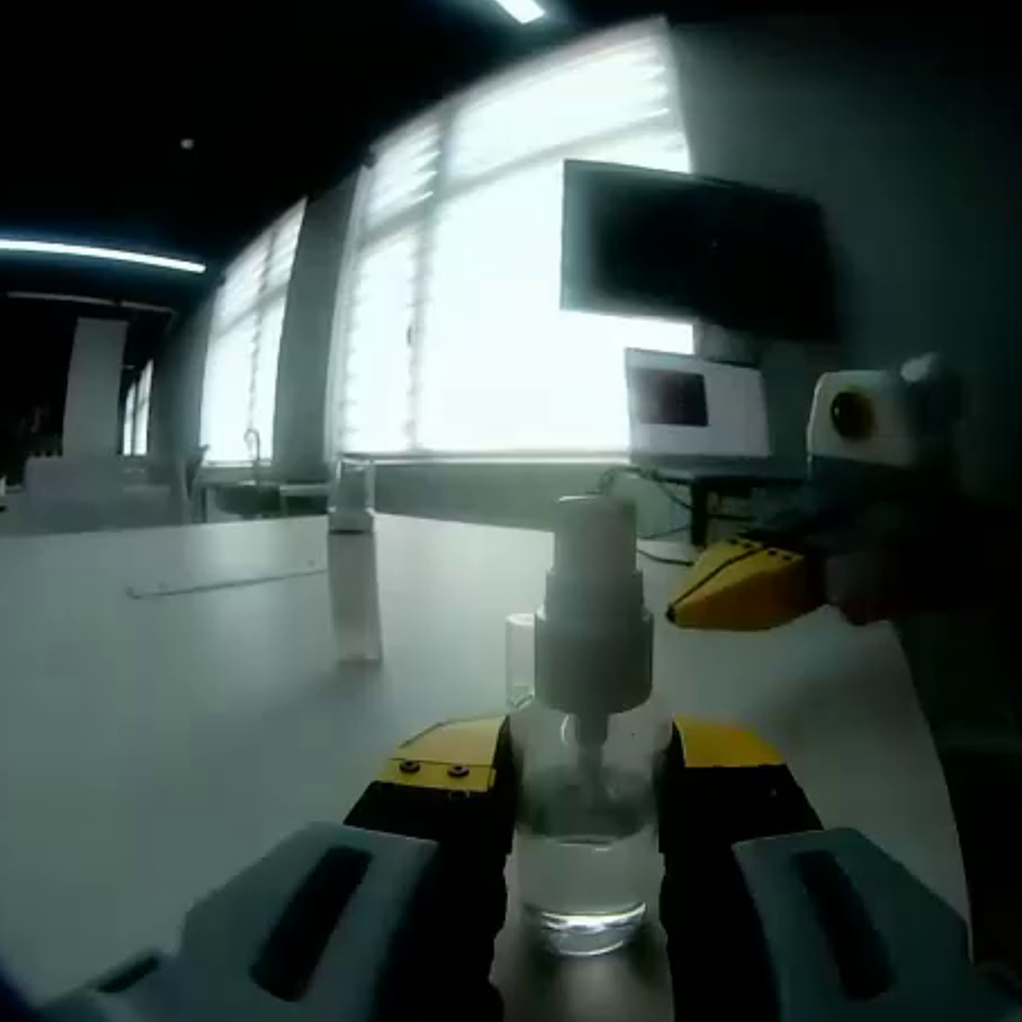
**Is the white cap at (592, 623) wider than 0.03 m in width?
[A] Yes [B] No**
B

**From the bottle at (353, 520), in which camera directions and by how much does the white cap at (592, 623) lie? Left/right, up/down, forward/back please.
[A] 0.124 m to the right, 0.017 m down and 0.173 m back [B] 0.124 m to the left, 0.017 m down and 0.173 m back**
A

